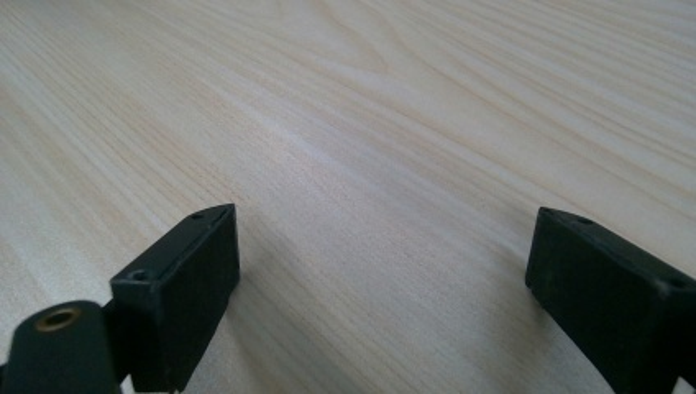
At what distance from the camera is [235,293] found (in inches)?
3.98

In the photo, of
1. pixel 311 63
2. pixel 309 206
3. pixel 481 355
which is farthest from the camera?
pixel 311 63

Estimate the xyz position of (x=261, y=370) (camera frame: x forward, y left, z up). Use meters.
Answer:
(0.091, 0.022, -0.045)

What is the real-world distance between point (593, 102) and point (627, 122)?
13 millimetres

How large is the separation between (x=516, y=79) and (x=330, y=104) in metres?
0.07

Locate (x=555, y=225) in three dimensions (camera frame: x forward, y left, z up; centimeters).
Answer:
(7.6, -4.4, -0.6)

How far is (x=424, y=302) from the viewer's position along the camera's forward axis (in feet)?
0.32

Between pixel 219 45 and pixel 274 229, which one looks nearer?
pixel 274 229

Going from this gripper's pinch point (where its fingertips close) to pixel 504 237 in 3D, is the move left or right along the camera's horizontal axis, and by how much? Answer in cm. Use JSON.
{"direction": "right", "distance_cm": 3.9}

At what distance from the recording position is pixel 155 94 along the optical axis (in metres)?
0.14

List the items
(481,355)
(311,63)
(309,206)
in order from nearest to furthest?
(481,355), (309,206), (311,63)

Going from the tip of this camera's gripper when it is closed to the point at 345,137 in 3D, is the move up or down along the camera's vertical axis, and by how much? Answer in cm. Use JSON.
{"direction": "up", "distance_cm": 2.8}

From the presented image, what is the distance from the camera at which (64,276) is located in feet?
0.34

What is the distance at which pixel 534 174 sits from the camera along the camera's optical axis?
11.9 cm

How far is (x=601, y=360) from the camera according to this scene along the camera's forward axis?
2.51 inches

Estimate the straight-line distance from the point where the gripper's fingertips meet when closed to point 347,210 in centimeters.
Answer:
0.9

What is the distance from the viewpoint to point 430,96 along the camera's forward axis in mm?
135

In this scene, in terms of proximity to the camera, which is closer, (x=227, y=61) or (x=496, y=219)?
(x=496, y=219)

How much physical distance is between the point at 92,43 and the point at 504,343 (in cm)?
19.2

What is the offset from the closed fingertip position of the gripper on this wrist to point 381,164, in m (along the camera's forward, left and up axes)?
(0.008, -0.003, 0.017)

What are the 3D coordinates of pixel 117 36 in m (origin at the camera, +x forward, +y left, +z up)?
(0.153, 0.100, 0.069)

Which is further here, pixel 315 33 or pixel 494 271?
pixel 315 33

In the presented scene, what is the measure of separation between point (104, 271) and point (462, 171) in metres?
0.12

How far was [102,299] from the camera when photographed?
9.8 cm

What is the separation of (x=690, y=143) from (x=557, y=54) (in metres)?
0.06

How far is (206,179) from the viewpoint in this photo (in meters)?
0.12

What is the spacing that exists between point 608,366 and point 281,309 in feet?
0.24
